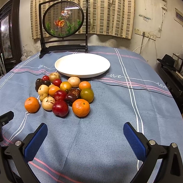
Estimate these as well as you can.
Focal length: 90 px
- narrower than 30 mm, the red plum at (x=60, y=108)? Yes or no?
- No.
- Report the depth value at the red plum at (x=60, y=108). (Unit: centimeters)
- It's 21.2 cm away.
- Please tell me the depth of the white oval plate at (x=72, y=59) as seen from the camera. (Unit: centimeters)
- It's about 47.5 cm away.
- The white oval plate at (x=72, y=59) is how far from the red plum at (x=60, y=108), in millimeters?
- My estimate is 354 mm.
